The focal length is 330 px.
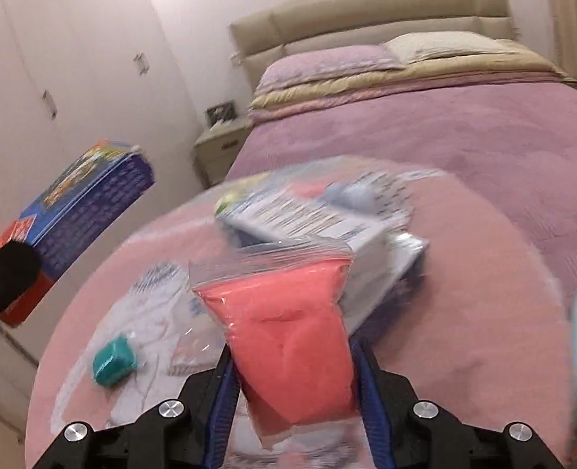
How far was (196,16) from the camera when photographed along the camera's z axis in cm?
193.6

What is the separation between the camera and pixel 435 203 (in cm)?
31.3

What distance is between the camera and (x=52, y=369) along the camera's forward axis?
12.17 inches

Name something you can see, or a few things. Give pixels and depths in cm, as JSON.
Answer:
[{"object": "small teal block", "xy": [114, 361], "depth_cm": 25.6}, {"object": "table", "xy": [460, 349], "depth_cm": 18.8}]

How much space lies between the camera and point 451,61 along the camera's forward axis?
131.4 cm

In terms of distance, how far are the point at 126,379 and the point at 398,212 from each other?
0.313 m

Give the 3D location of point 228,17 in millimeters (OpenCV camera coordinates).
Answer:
(-429, -1552, 1934)

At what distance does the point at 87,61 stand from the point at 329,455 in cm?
182.8

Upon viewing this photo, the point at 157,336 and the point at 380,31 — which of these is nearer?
the point at 157,336

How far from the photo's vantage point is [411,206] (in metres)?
0.318

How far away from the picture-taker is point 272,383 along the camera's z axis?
0.310 feet

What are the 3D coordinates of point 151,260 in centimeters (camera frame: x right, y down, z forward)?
(-18.1, 3.2, 40.9)

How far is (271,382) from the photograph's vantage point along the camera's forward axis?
0.095 m

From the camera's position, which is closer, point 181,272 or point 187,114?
point 181,272

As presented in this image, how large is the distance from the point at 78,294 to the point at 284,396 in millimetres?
456

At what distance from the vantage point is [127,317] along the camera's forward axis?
0.337 metres

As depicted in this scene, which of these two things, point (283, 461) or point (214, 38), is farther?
point (214, 38)
